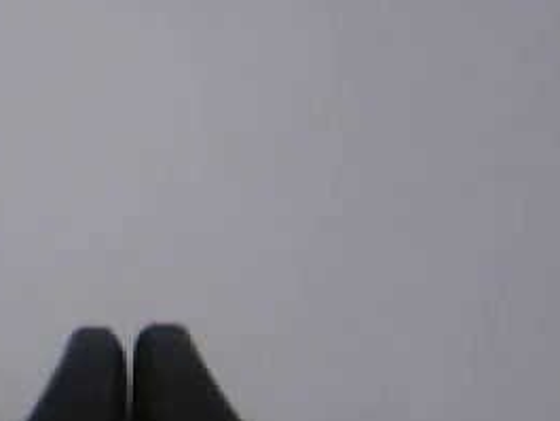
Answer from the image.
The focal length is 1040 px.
Relative to the camera, point <381, 238> sits at a depth of 671 millimetres.
The z-distance from the camera to point <41, 149> is 676 millimetres.
Point <30, 77> appears at a camera distance of 671 millimetres.
Of point <463, 68> and point <132, 345>, the more remote from the camera is point <463, 68>.
The distance from point <30, 77> to point <495, 377> is 346 millimetres.
The distance between the lens and point <20, 176> is 678 millimetres.
From the lens, point <495, 377> is about 677 millimetres away.
